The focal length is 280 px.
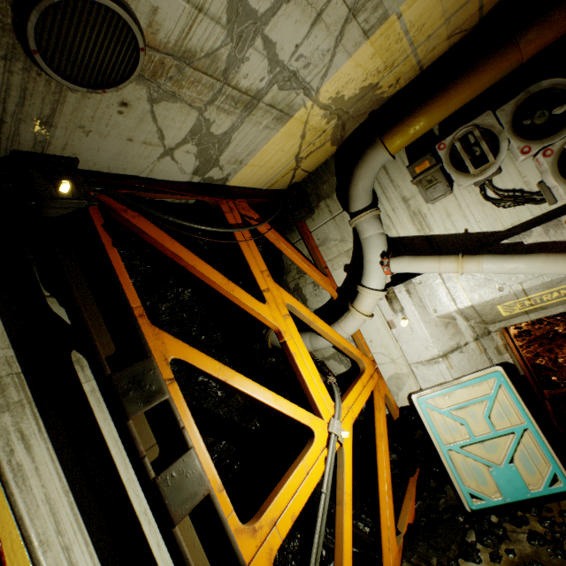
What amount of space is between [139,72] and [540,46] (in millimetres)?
5085

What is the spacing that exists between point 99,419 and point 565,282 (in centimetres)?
677

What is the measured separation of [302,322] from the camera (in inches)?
300

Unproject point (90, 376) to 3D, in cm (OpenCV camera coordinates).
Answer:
(-230, 112, 339)

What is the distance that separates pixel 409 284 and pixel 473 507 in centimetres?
388

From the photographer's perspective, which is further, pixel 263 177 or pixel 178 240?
pixel 263 177

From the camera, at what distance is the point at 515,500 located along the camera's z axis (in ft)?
14.9

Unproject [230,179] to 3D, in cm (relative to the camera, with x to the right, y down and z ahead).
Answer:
(-95, -188, 512)

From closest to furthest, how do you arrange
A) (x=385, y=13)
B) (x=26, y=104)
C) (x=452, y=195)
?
(x=26, y=104), (x=385, y=13), (x=452, y=195)

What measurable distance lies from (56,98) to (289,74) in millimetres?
2456

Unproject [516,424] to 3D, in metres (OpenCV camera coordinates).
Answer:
(3.93, 2.37, 4.76)

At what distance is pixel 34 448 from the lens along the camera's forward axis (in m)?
2.29

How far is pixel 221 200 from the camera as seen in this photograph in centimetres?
484

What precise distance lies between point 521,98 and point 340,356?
229 inches

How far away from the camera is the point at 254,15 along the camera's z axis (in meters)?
2.57

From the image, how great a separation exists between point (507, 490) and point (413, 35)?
276 inches

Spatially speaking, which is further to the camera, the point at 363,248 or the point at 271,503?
the point at 363,248

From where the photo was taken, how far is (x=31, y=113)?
8.14ft

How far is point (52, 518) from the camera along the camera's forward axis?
7.13 feet

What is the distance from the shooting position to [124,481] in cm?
311

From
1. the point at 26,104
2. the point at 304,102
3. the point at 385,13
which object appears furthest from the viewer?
the point at 304,102

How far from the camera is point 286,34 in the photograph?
2.91m
